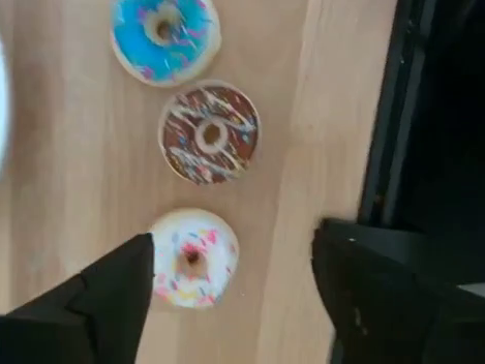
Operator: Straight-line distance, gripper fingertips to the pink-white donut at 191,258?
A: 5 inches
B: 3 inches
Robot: B
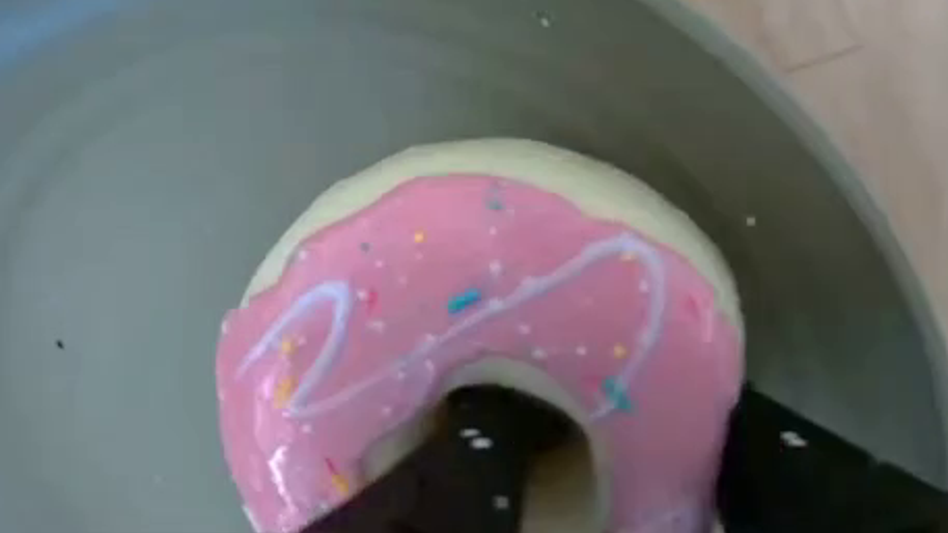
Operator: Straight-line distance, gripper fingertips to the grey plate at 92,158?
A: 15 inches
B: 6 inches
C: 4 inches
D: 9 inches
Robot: C
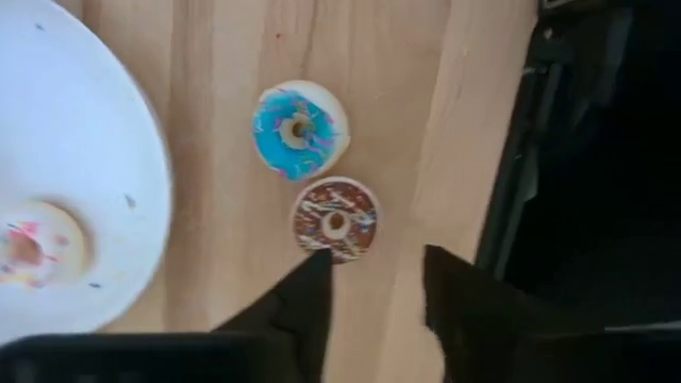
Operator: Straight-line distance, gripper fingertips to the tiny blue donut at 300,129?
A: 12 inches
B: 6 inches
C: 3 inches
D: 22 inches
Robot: C
